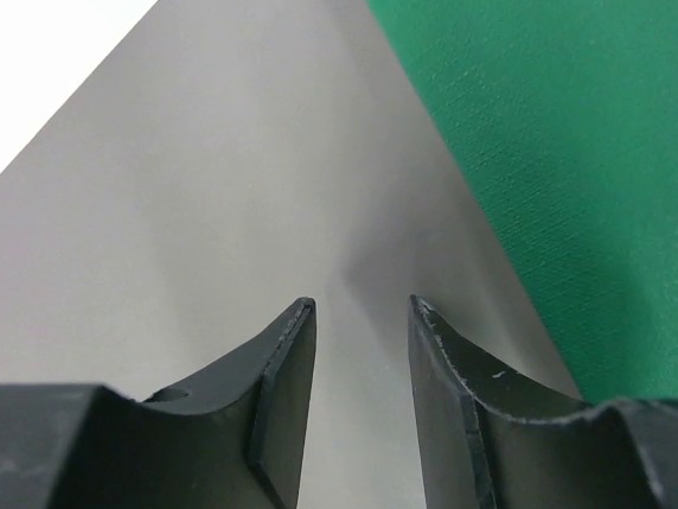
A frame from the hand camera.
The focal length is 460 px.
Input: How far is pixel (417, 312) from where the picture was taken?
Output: The range from the camera to pixel (417, 312) is 12.7 centimeters.
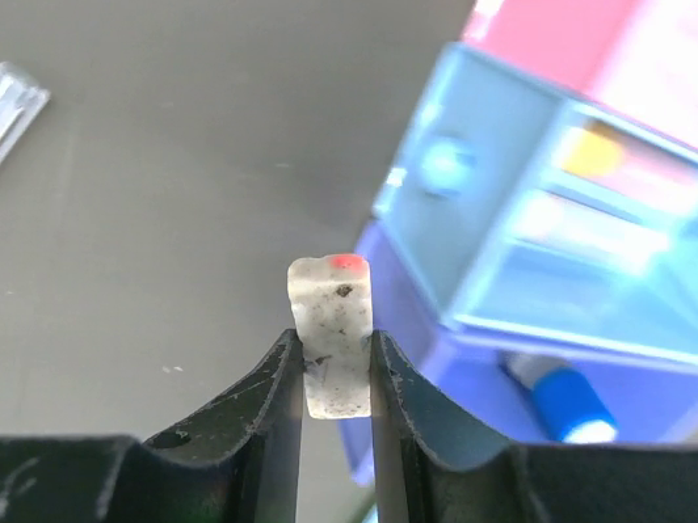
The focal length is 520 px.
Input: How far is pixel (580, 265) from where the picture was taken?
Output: The range from the camera to pixel (580, 265) is 24.6 centimeters.
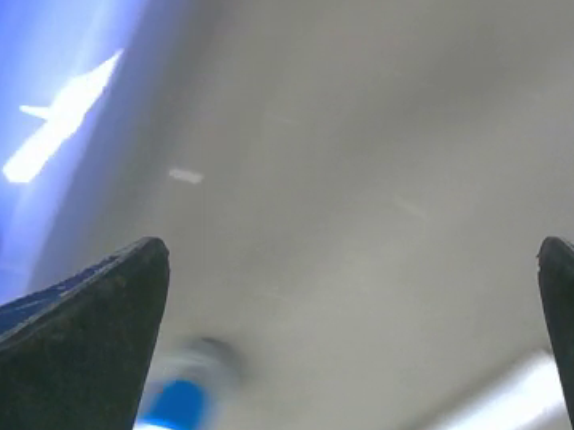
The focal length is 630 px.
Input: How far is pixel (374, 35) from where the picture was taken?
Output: The range from the camera to pixel (374, 35) is 26.1 centimeters.
